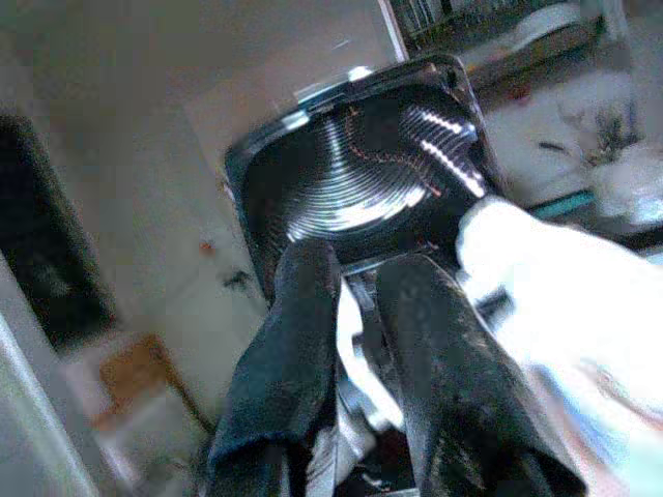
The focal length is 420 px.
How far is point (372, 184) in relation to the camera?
751 millimetres

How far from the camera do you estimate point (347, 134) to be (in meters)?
0.748

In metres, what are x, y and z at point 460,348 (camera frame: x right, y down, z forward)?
(0.019, 0.016, 0.063)

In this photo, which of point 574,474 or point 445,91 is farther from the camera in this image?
point 445,91

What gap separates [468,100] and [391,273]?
679mm

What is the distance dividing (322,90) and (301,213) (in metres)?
0.224

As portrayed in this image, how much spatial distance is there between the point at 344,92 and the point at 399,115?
105mm

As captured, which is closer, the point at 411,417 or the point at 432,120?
the point at 411,417

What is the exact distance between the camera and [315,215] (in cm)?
78.1

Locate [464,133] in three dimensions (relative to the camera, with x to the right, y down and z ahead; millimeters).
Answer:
(222, -184, 695)

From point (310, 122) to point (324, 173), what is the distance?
94 millimetres

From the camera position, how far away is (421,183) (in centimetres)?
72.8

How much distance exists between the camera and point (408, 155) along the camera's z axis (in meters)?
0.729

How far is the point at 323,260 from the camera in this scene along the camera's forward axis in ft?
0.307

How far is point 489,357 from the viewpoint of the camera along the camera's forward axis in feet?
0.200

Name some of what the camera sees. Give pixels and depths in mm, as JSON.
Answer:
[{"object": "dark ribbed round panel", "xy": [364, 177], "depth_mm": 754}]

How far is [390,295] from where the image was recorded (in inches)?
3.29

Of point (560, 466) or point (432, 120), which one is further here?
point (432, 120)
